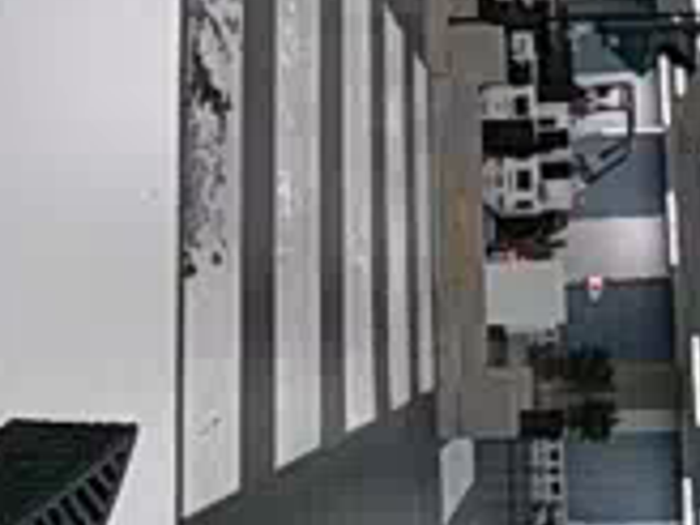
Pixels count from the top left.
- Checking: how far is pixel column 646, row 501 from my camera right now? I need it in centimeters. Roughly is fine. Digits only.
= 1303
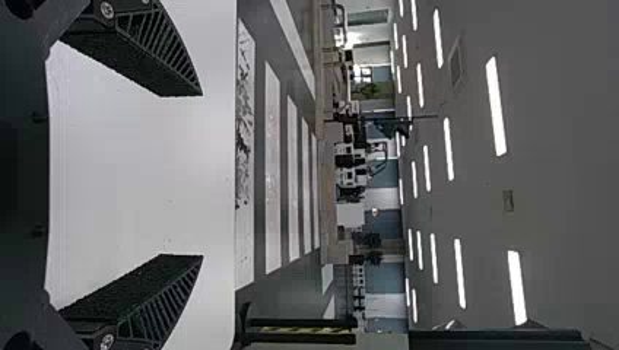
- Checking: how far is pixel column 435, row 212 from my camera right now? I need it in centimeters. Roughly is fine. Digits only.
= 781
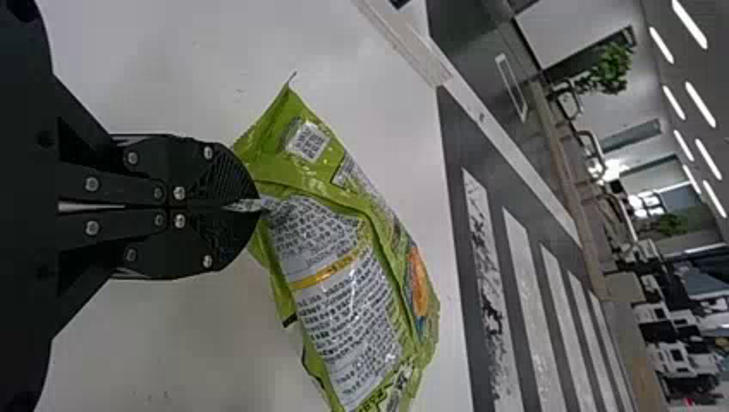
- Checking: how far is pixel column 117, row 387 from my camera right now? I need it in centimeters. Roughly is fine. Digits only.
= 20
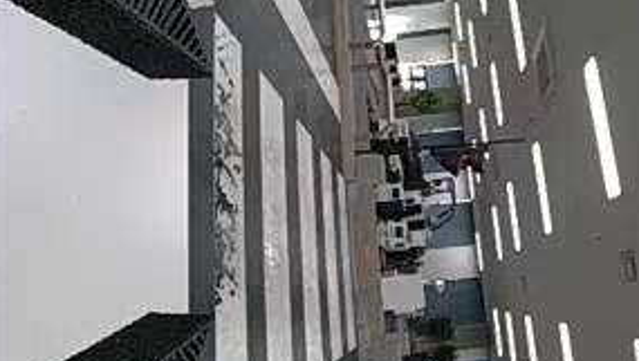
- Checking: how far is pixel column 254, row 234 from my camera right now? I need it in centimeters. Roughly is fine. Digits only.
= 313
